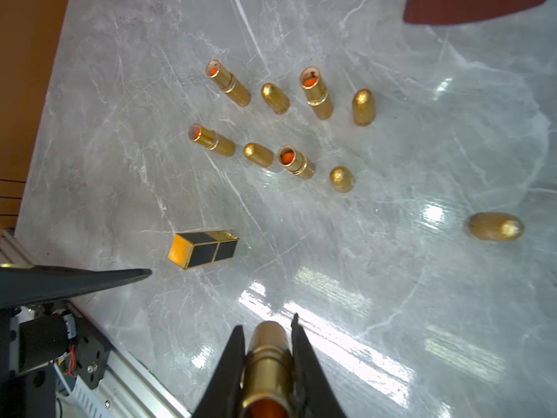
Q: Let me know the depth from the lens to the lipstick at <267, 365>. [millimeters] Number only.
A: 74
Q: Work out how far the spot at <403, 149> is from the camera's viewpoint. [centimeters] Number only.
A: 20.7
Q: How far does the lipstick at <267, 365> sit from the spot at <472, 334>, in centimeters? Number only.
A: 19.1
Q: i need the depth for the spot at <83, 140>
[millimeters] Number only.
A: 391
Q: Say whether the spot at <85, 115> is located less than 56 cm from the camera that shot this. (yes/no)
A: yes
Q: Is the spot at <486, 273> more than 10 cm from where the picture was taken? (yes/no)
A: yes
